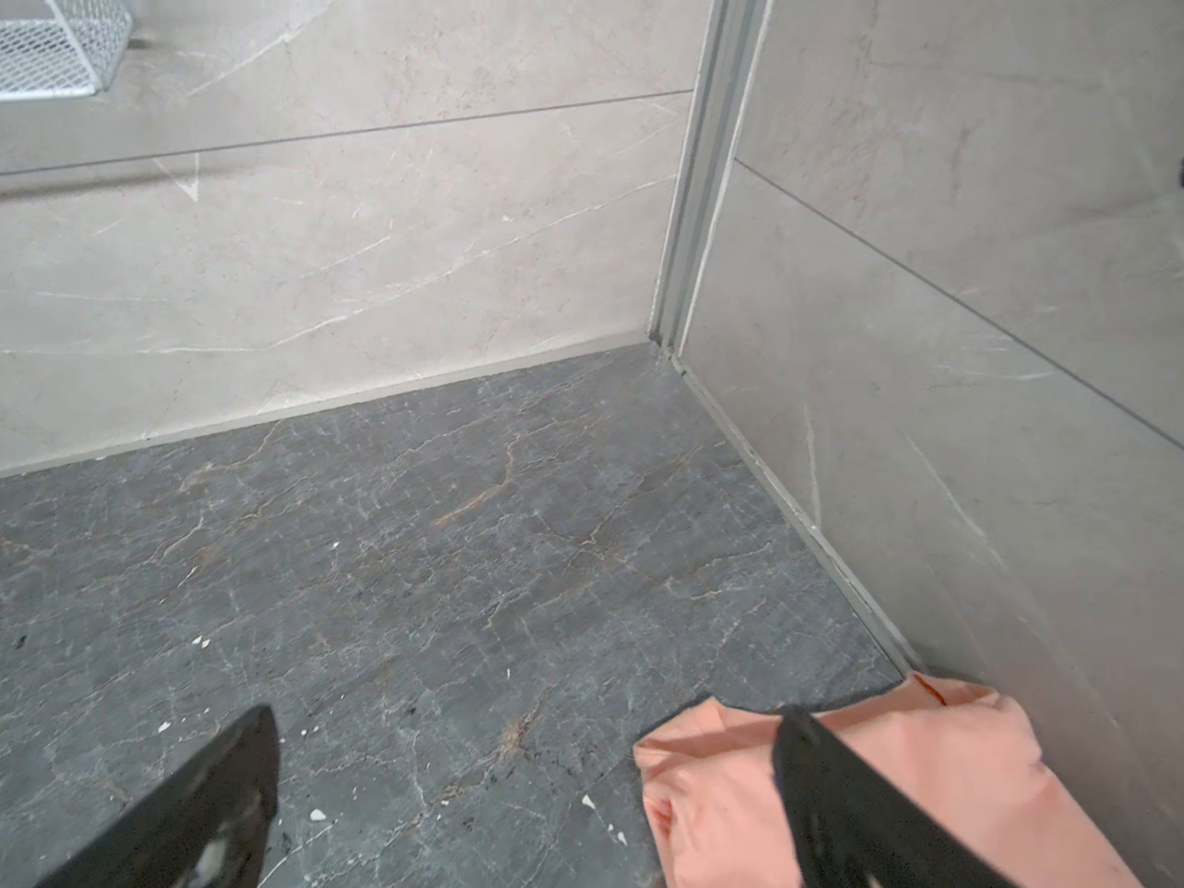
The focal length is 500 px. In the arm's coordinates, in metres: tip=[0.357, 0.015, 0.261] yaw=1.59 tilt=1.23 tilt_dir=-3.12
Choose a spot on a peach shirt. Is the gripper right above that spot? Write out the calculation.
Peach shirt: at (718, 800)
Going straight down, the gripper lands at: (527, 879)
Error right in the image ≈ 0.107 m
Error up in the image ≈ 0.029 m
Image right, in the arm's axes = (cos(yaw), sin(yaw)) = (cos(1.59), sin(1.59)) = (-0.019, 1.000)
Image up, in the arm's axes = (-sin(yaw), cos(yaw)) = (-1.000, -0.019)
Move = error right · image right + error up · image up = 0.107 · (-0.019, 1.000) + 0.029 · (-1.000, -0.019) = (-0.031, 0.106) m
Goal = tip + move = (0.357, 0.015) + (-0.031, 0.106) = (0.326, 0.121) m
Distance to move = √((-0.031)² + 0.106²) = 0.110 m
Lined up (within 0.02 m)? 0.110 ≥ 0.02, so no
